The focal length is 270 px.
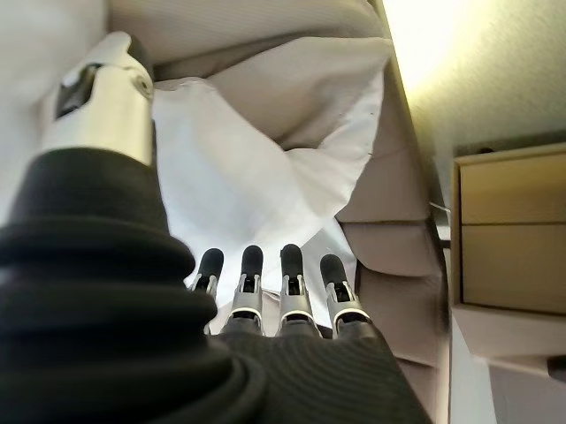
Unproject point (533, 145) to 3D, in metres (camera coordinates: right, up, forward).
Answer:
(0.455, 0.084, 0.480)

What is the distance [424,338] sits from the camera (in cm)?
59.5

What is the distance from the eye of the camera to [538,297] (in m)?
0.345

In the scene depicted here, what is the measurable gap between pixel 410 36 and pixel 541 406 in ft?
2.396

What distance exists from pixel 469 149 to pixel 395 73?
0.283m

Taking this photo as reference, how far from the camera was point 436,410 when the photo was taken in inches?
22.50

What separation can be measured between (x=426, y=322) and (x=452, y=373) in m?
0.155

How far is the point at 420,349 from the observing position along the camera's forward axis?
590mm

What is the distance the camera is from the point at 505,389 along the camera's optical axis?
580 mm

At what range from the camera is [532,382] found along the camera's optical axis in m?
0.563

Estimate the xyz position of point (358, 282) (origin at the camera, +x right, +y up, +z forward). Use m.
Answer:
(0.226, -0.210, 0.668)

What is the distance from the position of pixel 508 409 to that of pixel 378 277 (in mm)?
336

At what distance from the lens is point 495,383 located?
0.593 meters

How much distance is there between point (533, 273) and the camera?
358mm

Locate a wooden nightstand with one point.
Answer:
(508, 230)
